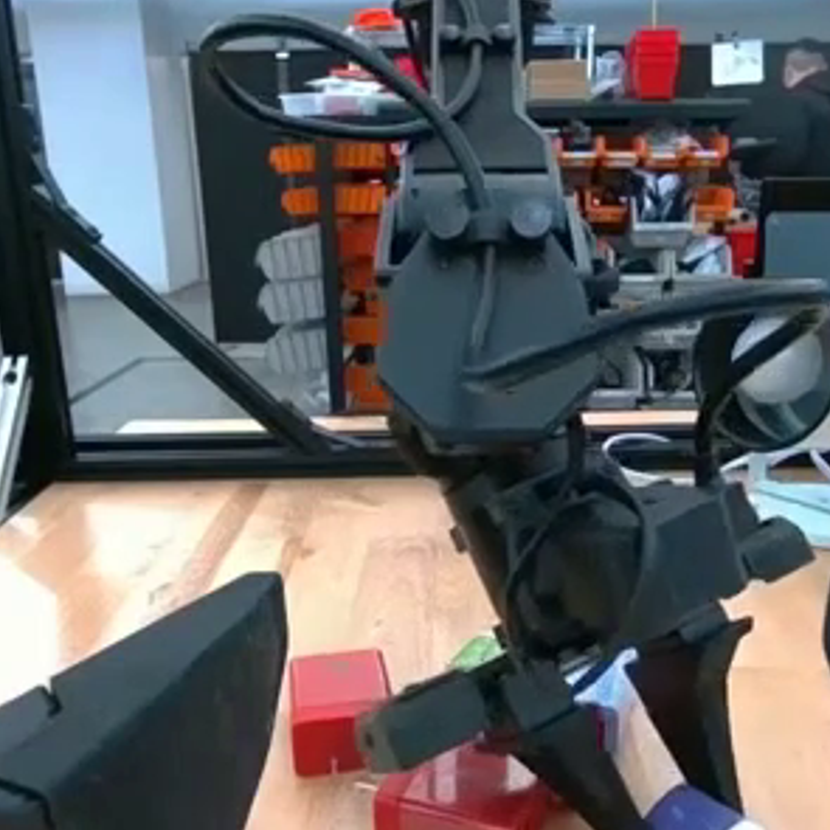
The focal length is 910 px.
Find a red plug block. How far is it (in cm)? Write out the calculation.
Position in the image: (339, 687)
Edge pixels: (337, 654), (343, 770)
Apparent size = √((343 - 337)² + (770 - 654)²) = 116 px
Physical size ≈ 5.3 cm
Distance = focal length · physical size / apparent size = 910 · 5.3 / 116 = 41.6 cm
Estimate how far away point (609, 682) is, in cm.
38.5
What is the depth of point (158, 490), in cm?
71.6
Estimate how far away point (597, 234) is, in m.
2.233
